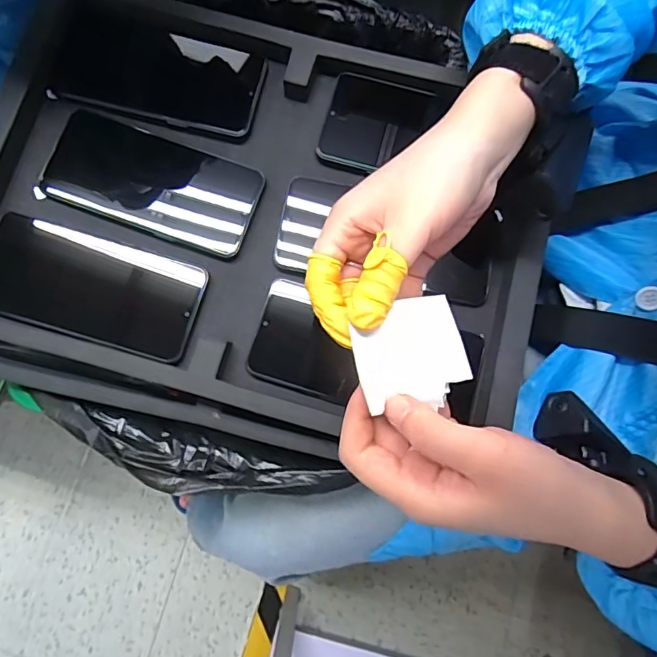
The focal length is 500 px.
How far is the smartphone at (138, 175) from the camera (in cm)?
40.1
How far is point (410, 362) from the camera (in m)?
0.239
